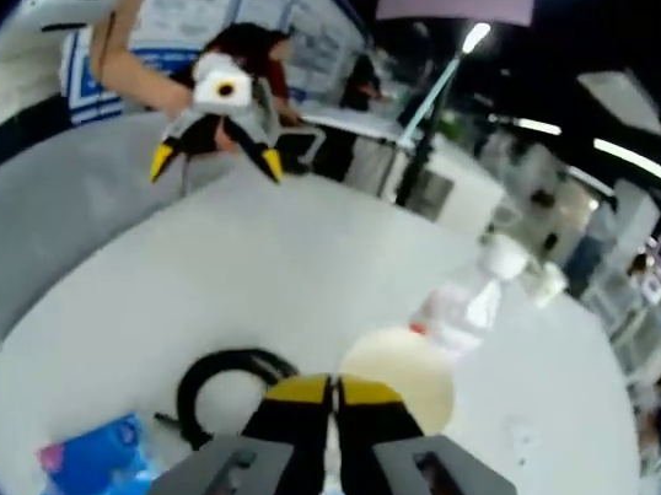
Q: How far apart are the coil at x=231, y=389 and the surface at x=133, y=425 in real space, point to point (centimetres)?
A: About 9.5 centimetres.
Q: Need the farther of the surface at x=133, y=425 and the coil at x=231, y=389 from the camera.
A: The coil at x=231, y=389 is further.
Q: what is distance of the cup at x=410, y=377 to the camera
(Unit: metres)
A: Maybe 0.115 metres.
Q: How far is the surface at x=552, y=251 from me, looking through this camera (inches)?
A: Maybe 123.0 inches.
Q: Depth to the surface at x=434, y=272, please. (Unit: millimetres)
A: It's roughly 422 millimetres from the lens.
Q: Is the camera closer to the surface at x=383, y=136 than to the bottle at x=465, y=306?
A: nope
